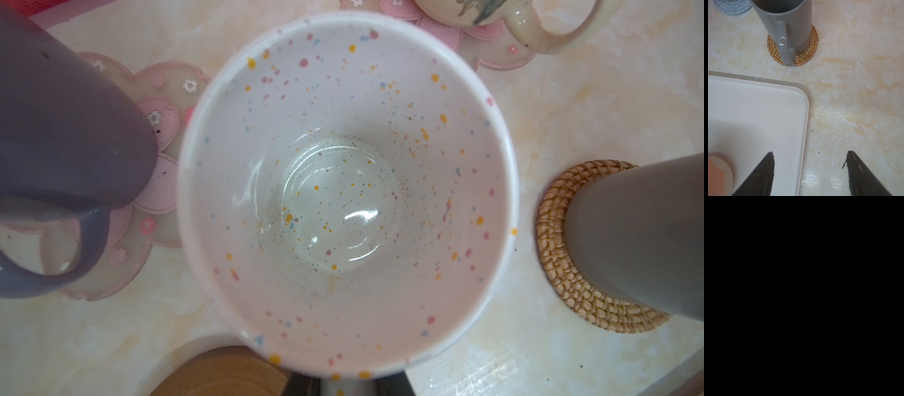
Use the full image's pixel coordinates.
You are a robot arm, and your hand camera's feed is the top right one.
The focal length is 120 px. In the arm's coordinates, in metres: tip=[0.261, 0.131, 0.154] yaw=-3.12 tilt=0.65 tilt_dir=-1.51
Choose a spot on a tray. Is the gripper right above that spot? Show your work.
Tray: pixel (709, 107)
Spot straight below the gripper: (810, 130)
Error right in the picture ≈ -0.199 m
Error up in the picture ≈ 0.041 m
Picture right, in the arm's axes = (cos(yaw), sin(yaw)) = (cos(-3.12), sin(-3.12)) = (-1.000, -0.022)
Picture up, in the arm's axes = (-sin(yaw), cos(yaw)) = (0.022, -1.000)
Move = error right × picture right + error up × picture up = -0.199 × (-1.000, -0.022) + 0.041 × (0.022, -1.000) = (0.200, -0.037) m
Goal = tip + move = (0.261, 0.131) + (0.200, -0.037) = (0.461, 0.094) m
Length of the move = √(0.200² + (-0.037)²) = 0.203 m
Lined up (within 0.02 m)? 0.203 ≥ 0.02, so no
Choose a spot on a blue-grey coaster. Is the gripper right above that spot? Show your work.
Blue-grey coaster: pixel (732, 4)
Spot straight below the gripper: (810, 130)
Error right in the picture ≈ -0.174 m
Error up in the picture ≈ 0.254 m
Picture right, in the arm's axes = (cos(yaw), sin(yaw)) = (cos(-3.12), sin(-3.12)) = (-1.000, -0.022)
Picture up, in the arm's axes = (-sin(yaw), cos(yaw)) = (0.022, -1.000)
Move = error right × picture right + error up × picture up = -0.174 × (-1.000, -0.022) + 0.254 × (0.022, -1.000) = (0.180, -0.250) m
Goal = tip + move = (0.261, 0.131) + (0.180, -0.250) = (0.441, -0.119) m
Length of the move = √(0.180² + (-0.250)²) = 0.308 m
Lined up (within 0.02 m)? 0.308 ≥ 0.02, so no
